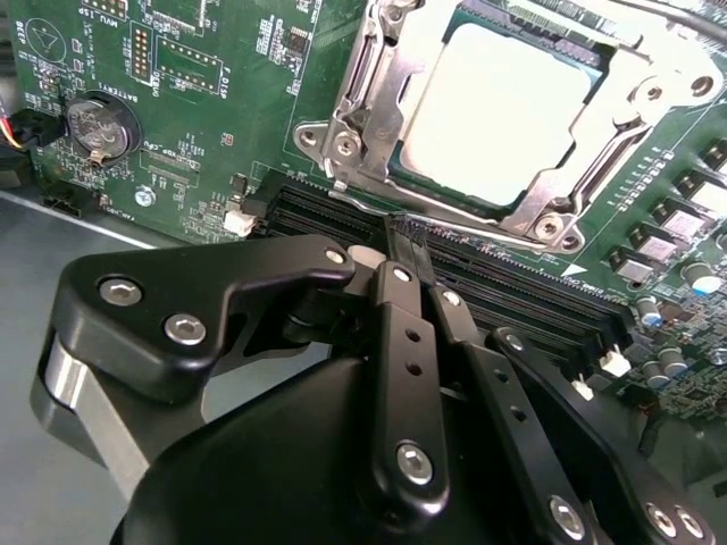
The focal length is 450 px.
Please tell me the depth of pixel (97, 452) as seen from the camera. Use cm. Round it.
8 centimeters
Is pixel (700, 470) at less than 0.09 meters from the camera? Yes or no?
no
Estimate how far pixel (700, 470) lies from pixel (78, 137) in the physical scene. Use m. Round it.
0.27 meters
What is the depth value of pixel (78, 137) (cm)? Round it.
15 centimeters
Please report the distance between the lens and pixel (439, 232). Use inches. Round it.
6 inches
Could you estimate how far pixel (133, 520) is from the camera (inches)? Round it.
2 inches
